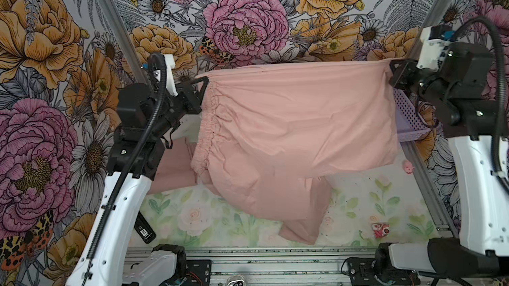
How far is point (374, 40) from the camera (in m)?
1.064
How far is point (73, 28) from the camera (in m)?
0.769
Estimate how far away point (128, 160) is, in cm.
45.2
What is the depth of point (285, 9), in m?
0.965
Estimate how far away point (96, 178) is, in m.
0.876
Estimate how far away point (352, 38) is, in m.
1.043
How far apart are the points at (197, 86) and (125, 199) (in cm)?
29.3
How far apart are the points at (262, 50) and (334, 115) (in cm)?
56.5
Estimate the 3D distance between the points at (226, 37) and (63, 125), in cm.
63.5
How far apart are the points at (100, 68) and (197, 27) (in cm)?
38.1
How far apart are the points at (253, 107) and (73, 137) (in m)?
0.575
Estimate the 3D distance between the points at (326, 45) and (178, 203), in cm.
85.0
